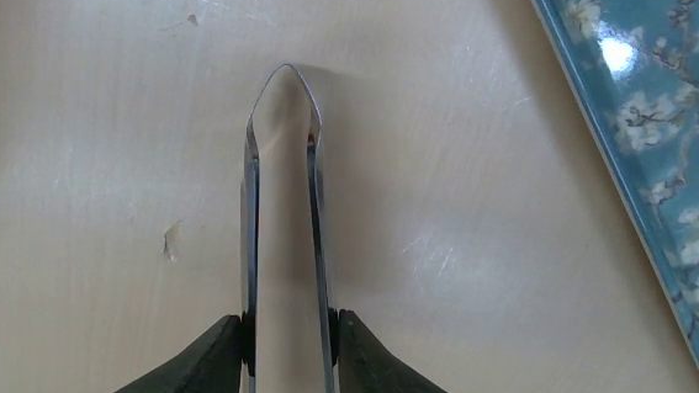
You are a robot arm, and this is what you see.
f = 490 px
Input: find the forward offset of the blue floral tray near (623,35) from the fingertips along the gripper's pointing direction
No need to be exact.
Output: 5 centimetres
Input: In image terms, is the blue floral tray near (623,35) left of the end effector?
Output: no
